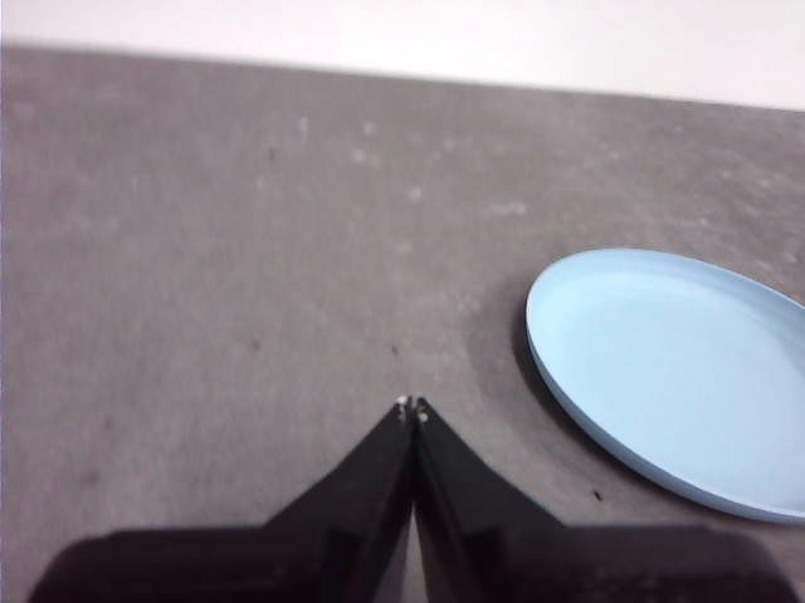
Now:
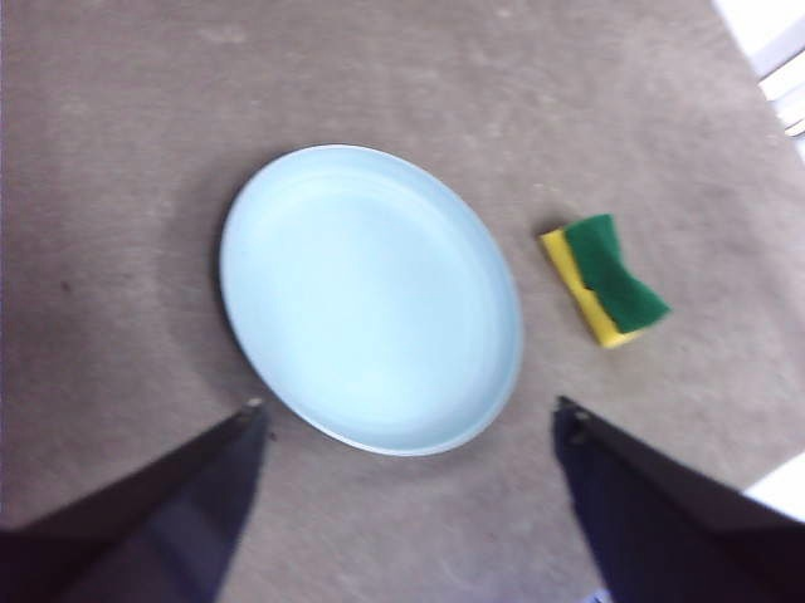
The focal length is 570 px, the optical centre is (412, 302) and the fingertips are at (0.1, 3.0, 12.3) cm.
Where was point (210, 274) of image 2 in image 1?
[514, 348]
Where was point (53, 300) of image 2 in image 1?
[385, 357]
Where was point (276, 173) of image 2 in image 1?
[566, 270]
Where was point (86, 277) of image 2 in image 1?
[410, 343]
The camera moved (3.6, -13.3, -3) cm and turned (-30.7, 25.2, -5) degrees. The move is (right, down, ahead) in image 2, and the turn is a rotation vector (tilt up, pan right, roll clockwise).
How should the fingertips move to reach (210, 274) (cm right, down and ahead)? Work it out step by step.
Same point in image 1: (514, 348)
Lens distortion: small
With the camera's turn undone = (514, 348) rotated by (30.7, -25.2, 5) degrees = (260, 13)
Shift in y = 13 - 274 = -261 px
Pixels from centre = 13 - 302 = -289 px
Depth = (focal length · move down - pixels from centre · move ahead) / shift = (570 · (-13.3) - (-289) · (-3)) / (-261) = (-7581 - 867) / (-261) = -8448 / (-261) = 32.4 cm
Right of the camera = (x - centre x) · depth / focal length = (210 - 412) · 32.4 / 570 = -11.5 cm
Down from the camera = (y - centre y) · depth / focal length = (274 - 302) · 32.4 / 570 = -1.6 cm
From the fingertips = (right, down, depth) - fingertips = (-11.5, -1.6, 32.4) - (0.1, 3.0, 12.3) = (-11.6, -4.6, 20.1) cm
Would closing now pinch that exact spot? no
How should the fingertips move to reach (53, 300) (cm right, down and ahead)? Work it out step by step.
Same point in image 1: (385, 357)
Lens distortion: small
With the camera's turn undone = (385, 357) rotated by (30.7, -25.2, 5) degrees = (94, -4)
Shift in y = -4 - 300 = -304 px
Pixels from centre = -4 - 302 = -306 px
Depth = (focal length · move down - pixels from centre · move ahead) / shift = (570 · (-13.3) - (-306) · (-3)) / (-304) = (-7581 - 918) / (-304) = -8499 / (-304) = 28.0 cm
Right of the camera = (x - centre x) · depth / focal length = (53 - 412) · 28.0 / 570 = -17.6 cm
Down from the camera = (y - centre y) · depth / focal length = (300 - 302) · 28.0 / 570 = -0.1 cm
From the fingertips = (right, down, depth) - fingertips = (-17.6, -0.1, 28.0) - (0.1, 3.0, 12.3) = (-17.7, -3.1, 15.7) cm
Would closing now pinch that exact spot? no
